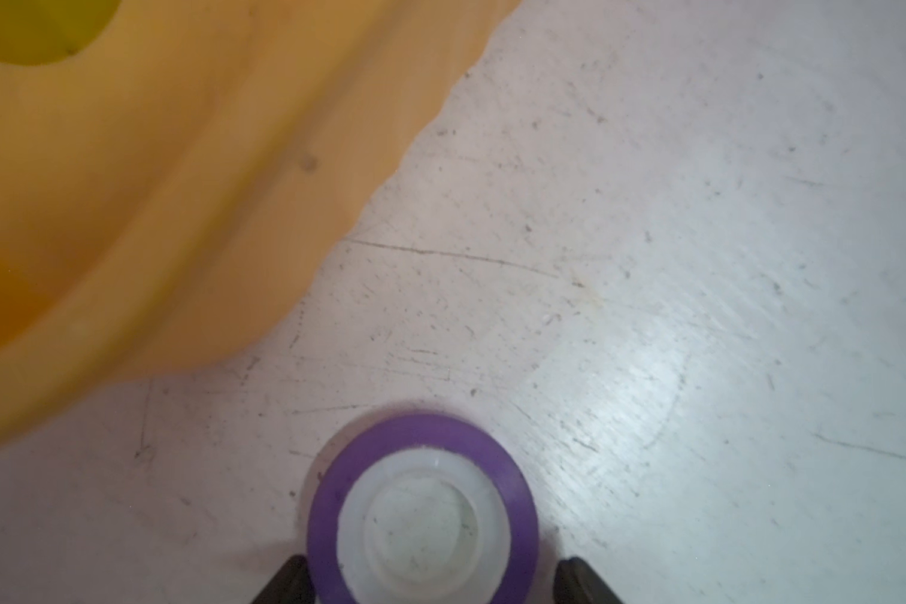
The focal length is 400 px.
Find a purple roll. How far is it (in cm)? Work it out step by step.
Location: (404, 432)
Endpoints: (306, 538), (538, 538)
Size in the image = 538 - 306 = 232 px
Physical size ~ 5.5 cm
Distance = focal length * physical size / size in the image = 400 * 5.5 / 232 = 9.5 cm
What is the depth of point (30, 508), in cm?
9.6
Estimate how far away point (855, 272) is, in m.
0.103
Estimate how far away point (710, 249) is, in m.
0.102
